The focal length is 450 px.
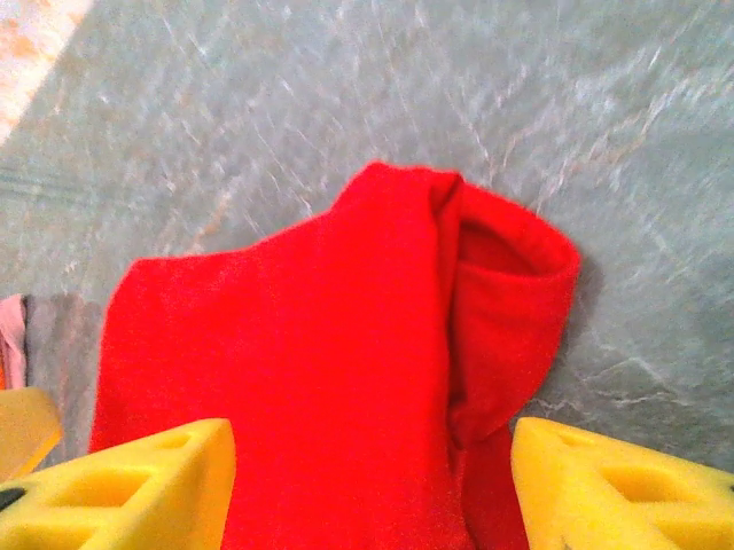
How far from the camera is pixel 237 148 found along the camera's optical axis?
229mm

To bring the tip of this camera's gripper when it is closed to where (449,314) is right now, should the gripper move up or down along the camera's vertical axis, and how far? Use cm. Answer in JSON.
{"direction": "up", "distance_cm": 2.3}

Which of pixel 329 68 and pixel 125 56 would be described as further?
pixel 125 56

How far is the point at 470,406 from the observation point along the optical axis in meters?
0.122

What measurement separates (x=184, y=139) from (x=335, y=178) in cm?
13.2

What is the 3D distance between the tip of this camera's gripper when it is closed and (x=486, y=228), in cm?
6.6

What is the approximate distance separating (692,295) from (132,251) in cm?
30.6

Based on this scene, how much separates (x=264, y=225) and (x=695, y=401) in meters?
0.174

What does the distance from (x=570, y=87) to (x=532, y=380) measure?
0.083 meters

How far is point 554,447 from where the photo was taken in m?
0.076

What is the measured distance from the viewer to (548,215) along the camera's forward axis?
128mm

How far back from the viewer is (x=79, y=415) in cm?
34.2

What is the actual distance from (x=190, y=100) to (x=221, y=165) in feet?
0.188

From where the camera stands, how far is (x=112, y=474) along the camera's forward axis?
71 millimetres

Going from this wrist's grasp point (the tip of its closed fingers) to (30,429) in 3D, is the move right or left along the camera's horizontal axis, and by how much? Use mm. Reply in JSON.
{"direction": "left", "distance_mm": 109}

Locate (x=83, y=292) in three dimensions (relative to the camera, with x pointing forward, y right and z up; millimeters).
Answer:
(352, -228, -17)

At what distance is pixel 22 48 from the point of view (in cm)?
43.2

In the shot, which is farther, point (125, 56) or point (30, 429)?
point (125, 56)

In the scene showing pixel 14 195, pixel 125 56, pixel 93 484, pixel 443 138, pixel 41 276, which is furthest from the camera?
pixel 14 195

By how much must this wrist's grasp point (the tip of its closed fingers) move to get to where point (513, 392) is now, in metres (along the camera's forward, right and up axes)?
(0.028, 0.038, 0.002)

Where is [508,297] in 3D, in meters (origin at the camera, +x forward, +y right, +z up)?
(0.118, 0.036, -0.007)

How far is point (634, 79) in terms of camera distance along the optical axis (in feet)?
0.382

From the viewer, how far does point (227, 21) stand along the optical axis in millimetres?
242

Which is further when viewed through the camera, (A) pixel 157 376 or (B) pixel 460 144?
(A) pixel 157 376

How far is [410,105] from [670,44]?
0.260ft

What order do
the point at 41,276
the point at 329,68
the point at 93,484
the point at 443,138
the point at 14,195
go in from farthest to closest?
the point at 14,195, the point at 41,276, the point at 329,68, the point at 443,138, the point at 93,484

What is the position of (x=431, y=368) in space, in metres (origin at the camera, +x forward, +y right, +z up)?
(0.122, 0.016, -0.026)
